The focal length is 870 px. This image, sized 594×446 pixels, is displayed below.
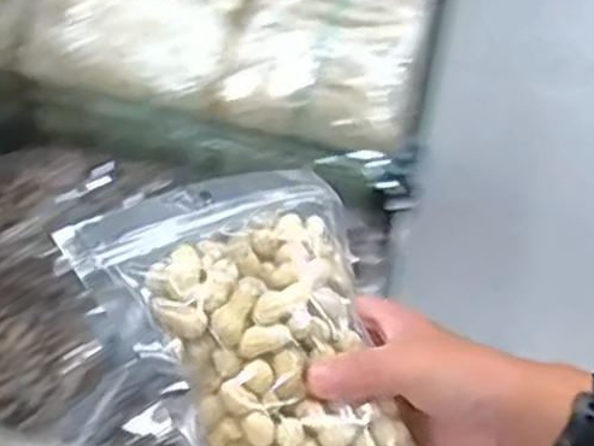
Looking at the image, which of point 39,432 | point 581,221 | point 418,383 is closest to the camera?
point 418,383

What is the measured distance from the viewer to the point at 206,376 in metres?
0.414

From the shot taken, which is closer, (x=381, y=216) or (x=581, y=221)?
(x=381, y=216)

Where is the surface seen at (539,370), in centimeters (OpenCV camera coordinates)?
(11.9, 7.3, 43.4)

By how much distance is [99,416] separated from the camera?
2.247ft

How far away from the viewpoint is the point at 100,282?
40.6 centimetres

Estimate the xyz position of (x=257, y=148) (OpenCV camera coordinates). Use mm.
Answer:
(-40, -75, 876)

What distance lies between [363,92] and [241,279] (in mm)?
476

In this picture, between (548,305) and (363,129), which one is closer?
(363,129)

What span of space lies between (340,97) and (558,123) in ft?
3.488

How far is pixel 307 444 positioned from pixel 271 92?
20.23 inches

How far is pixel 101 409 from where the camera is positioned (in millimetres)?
685

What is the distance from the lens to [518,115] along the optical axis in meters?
1.806

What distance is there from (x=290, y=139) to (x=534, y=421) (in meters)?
0.489

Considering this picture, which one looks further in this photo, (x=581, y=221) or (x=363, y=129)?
(x=581, y=221)

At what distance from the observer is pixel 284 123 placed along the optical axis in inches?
34.21

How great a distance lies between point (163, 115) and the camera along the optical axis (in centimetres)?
87.2

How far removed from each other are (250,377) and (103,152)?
53.6 centimetres

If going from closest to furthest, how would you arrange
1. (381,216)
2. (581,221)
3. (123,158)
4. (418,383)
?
(418,383)
(381,216)
(123,158)
(581,221)

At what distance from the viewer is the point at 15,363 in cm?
68.9

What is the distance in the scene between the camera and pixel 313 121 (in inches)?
34.14

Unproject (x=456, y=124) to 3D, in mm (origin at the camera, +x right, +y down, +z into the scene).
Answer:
(331, -205, 1820)

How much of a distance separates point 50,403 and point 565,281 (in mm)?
1368
